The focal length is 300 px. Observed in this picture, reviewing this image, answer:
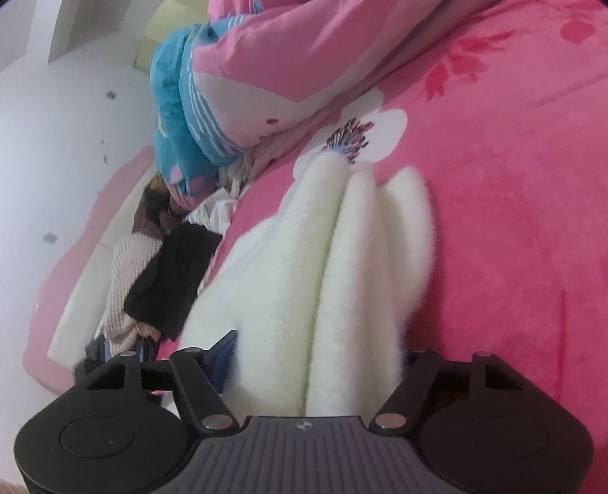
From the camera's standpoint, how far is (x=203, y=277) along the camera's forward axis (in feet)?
2.17

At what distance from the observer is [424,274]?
0.13m

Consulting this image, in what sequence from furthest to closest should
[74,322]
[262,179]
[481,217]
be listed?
[74,322] > [262,179] > [481,217]

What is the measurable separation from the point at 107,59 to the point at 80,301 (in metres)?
2.06

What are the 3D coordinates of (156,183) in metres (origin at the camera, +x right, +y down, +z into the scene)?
(-0.645, -0.289, 1.175)

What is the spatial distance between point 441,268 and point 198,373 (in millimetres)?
127

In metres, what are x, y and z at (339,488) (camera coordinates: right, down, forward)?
(0.006, 0.040, 0.037)

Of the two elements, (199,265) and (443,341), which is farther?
(199,265)

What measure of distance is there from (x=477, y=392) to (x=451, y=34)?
0.40 metres

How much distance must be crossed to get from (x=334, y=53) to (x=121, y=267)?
77.2 centimetres

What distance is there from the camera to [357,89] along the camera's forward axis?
1.260 ft

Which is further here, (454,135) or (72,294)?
(72,294)

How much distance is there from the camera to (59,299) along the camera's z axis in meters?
1.05

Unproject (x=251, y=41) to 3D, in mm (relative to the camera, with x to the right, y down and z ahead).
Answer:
(-65, -258, 302)

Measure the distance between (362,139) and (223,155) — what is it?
0.41 m

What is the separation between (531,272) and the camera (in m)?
0.10

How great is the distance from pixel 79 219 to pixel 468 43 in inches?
68.49

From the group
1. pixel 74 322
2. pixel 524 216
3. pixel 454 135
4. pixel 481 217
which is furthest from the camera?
pixel 74 322

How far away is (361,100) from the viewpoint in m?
0.39

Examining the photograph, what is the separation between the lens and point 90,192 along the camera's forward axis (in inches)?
53.61

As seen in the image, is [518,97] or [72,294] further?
[72,294]

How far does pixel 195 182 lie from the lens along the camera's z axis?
32.08 inches

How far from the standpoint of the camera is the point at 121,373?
0.07m
